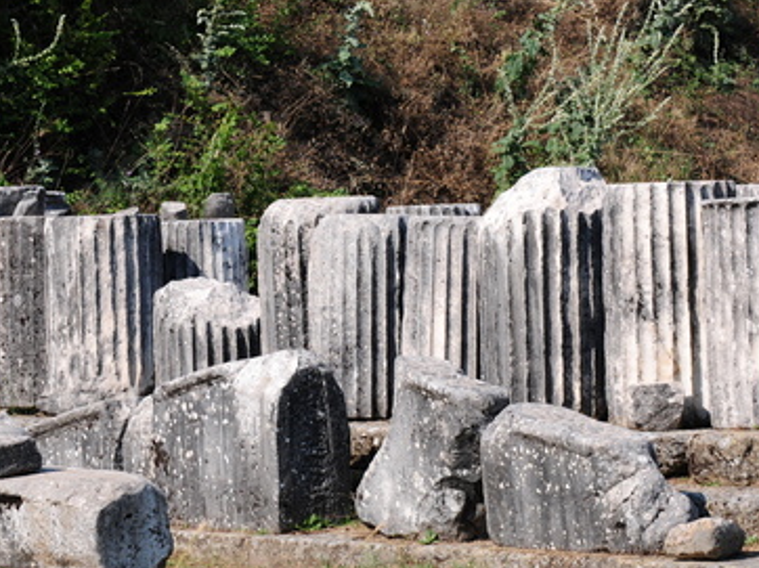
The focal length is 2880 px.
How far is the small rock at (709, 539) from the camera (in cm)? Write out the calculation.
Edge pixels: (664, 539), (745, 538)
Actual span ~ 33.4 cm
Span in pixels = sqrt((745 - 664)**2 + (539 - 538)**2) = 81 px
Depth = focal length * actual span / span in pixels = 2880 * 33.4 / 81 = 1187.6 cm
